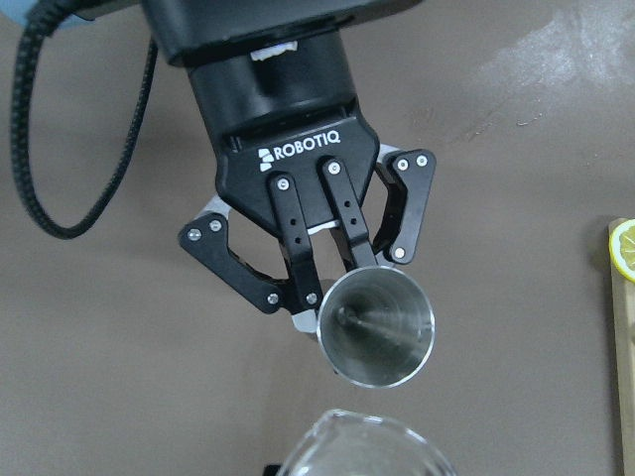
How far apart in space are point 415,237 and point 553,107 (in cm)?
32.1

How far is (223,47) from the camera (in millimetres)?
132

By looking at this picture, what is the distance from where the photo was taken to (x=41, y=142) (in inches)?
16.11

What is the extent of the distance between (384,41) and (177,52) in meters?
0.378

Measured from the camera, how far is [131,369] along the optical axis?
0.361 meters

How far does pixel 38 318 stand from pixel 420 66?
1.346 feet

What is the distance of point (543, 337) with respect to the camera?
15.22 inches

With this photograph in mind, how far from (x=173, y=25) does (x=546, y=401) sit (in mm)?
385

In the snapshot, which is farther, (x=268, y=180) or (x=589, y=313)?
(x=589, y=313)

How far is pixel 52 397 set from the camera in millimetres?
353

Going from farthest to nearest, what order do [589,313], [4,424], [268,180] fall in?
[589,313] → [4,424] → [268,180]

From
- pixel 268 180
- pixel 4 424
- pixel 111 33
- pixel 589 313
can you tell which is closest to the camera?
pixel 268 180

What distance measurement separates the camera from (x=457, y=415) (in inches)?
14.40

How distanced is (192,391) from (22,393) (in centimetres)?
13.0

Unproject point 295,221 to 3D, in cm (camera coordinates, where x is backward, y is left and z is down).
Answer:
(-20.7, 1.1, -0.7)

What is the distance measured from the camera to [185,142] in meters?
0.417

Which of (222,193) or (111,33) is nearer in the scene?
(222,193)

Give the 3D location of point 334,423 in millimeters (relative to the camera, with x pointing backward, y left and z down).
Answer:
(-349, -12, 143)

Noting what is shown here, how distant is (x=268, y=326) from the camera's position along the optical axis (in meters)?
0.376

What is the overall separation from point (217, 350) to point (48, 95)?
0.283m

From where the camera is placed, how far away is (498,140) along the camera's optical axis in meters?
0.436

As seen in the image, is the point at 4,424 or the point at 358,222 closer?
the point at 358,222

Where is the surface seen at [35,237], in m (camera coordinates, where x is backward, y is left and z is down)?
(-0.386, 0.239, 0.001)
